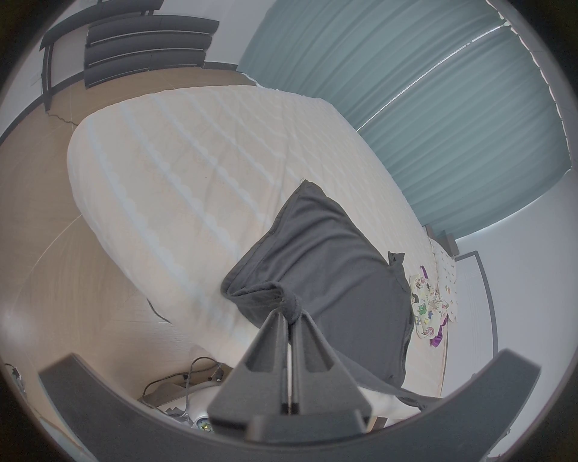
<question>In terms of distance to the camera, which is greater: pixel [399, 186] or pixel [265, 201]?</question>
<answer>pixel [399, 186]</answer>
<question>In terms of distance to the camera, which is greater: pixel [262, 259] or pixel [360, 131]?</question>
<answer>pixel [360, 131]</answer>
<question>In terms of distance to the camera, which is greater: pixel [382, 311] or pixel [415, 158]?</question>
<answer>pixel [415, 158]</answer>
